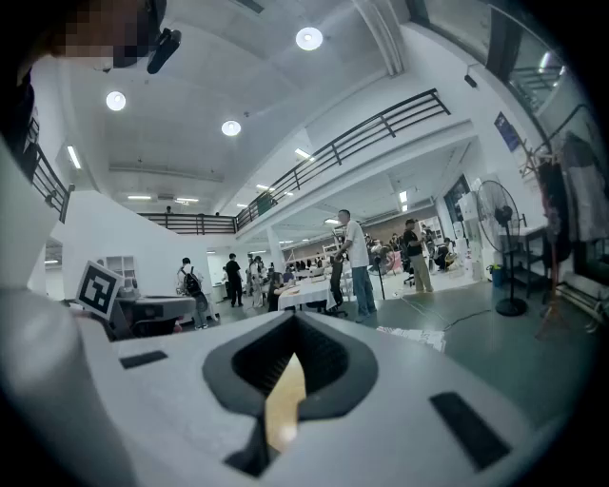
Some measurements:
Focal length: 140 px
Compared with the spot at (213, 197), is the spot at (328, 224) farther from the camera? no
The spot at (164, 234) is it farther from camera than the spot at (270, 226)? no
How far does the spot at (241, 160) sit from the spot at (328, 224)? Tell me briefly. They're about 4.03 metres apart.
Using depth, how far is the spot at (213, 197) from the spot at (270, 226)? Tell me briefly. Best guess: 4.48 metres.
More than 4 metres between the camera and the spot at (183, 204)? yes
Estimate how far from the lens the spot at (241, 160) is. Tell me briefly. I'd say 4.69 metres.
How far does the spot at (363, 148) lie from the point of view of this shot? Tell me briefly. About 2.56 metres.
